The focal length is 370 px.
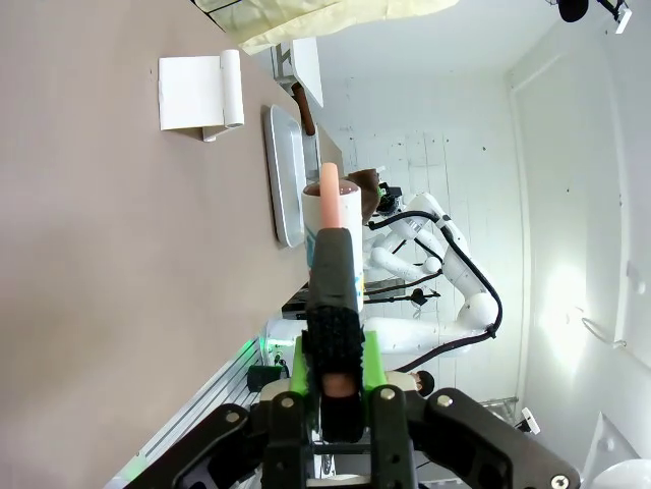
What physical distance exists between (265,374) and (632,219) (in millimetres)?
2668

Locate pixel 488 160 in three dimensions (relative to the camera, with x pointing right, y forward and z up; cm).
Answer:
(185.5, 399.0, 122.3)

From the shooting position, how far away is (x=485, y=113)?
3.922 metres

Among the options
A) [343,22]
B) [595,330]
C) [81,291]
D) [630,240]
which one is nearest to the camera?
[81,291]

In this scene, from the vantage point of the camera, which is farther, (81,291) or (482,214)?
(482,214)

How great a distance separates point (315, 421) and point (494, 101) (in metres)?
4.703

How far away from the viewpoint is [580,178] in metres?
2.695

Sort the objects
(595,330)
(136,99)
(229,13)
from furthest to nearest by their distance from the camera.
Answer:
(595,330)
(229,13)
(136,99)

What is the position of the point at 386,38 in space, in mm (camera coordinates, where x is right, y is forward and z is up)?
(546, 3254, 2300)

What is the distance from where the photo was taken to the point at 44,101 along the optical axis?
0.731ft

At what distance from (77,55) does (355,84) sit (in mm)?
4414

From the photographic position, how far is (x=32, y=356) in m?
0.212

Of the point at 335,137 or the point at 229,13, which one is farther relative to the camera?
the point at 335,137

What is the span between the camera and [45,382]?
221 mm

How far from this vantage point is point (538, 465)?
7.2 cm

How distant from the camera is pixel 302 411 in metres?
0.104

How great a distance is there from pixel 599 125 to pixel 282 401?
324.5 centimetres

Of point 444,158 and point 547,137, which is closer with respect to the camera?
point 547,137

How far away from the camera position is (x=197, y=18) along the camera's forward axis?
48.9cm

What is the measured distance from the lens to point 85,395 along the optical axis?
0.871 feet

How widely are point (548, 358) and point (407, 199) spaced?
8.032ft

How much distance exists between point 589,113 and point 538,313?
89.99 inches

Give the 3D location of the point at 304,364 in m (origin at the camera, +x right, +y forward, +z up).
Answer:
(-0.010, 0.127, -0.036)
